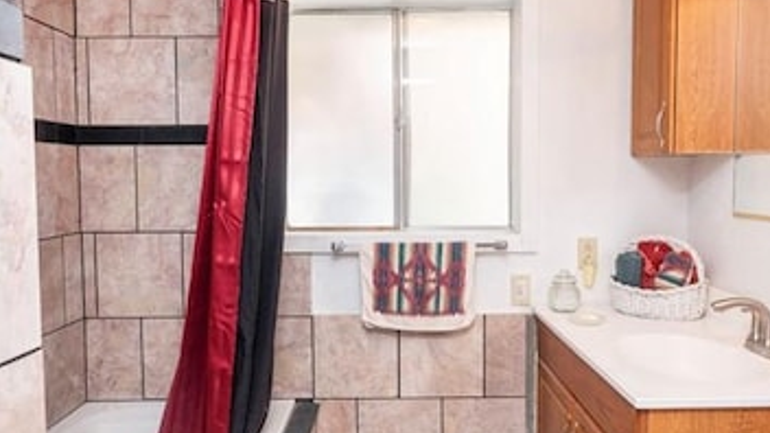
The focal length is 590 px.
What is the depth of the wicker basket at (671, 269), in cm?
193.3
